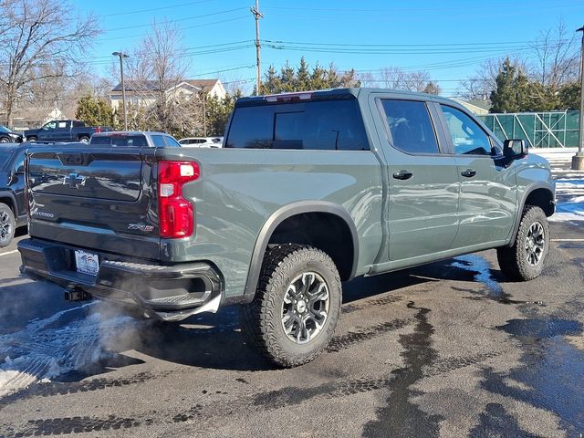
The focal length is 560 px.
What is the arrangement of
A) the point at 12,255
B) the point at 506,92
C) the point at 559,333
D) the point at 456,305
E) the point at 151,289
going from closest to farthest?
the point at 151,289, the point at 559,333, the point at 456,305, the point at 12,255, the point at 506,92

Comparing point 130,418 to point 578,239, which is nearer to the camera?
point 130,418

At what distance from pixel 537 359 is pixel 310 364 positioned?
5.60ft

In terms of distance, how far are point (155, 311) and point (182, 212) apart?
641 millimetres

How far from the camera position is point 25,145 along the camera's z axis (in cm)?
970

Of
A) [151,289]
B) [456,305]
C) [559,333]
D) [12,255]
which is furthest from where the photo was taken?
[12,255]

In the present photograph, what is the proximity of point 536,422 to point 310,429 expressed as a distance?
1.32 meters

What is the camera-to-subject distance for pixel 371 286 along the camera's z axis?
6441mm

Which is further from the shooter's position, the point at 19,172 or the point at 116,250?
the point at 19,172

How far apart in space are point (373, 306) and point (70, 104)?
2694 inches

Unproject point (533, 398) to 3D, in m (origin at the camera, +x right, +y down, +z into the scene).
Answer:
(1.54, 1.15, 3.58)

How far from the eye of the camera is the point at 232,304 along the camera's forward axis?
3.66 meters

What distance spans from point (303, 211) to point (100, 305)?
2683 mm

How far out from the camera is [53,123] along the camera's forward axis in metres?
37.6

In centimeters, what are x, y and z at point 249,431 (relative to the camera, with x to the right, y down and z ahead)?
(-24, 121, 321)

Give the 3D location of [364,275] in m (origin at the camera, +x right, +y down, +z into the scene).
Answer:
(0.61, 0.47, 4.69)

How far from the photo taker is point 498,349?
4430mm

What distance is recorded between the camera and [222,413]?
342cm

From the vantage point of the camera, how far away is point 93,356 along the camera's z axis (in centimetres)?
429

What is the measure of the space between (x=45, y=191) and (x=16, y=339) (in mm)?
1352

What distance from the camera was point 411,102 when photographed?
514 cm

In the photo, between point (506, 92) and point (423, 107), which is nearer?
point (423, 107)

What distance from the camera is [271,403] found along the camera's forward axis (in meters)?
3.54
